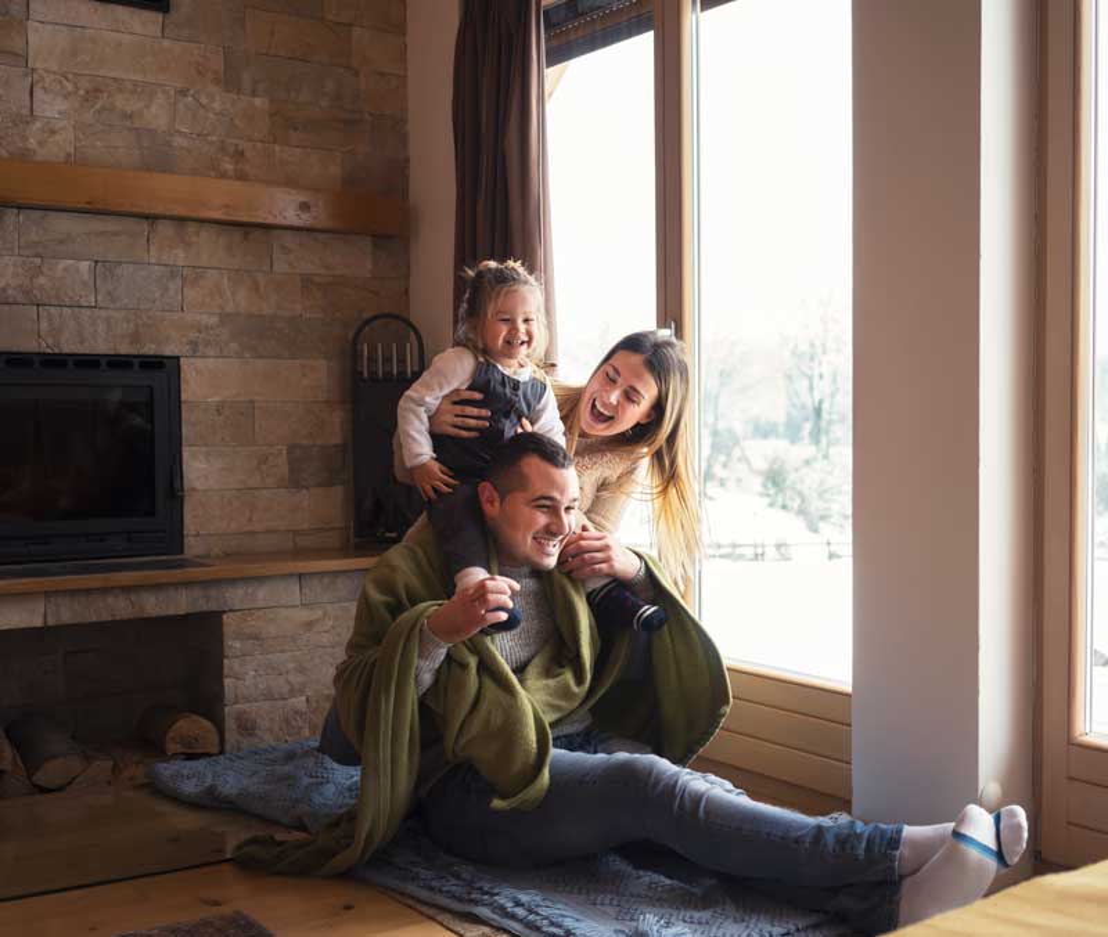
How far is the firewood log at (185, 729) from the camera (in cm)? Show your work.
Endpoints: (138, 730), (221, 736)
True span ≈ 25.3 cm
Apparent span = √((221 − 138)² + (736 − 730)²) = 83 px
Focal length ≈ 1290 px
Depth = focal length × true span / apparent span = 1290 × 25.3 / 83 = 393.2 cm
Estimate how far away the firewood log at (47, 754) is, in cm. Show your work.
Endpoints: (14, 719), (69, 786)
True span ≈ 25.2 cm
Apparent span = √((69 − 14)² + (786 − 719)²) = 87 px
Depth = focal length × true span / apparent span = 1290 × 25.2 / 87 = 373.7 cm
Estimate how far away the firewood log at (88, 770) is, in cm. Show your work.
Endpoints: (68, 787), (114, 761)
True span ≈ 15.8 cm
Apparent span = √((114 − 68)² + (787 − 761)²) = 53 px
Depth = focal length × true span / apparent span = 1290 × 15.8 / 53 = 384.6 cm
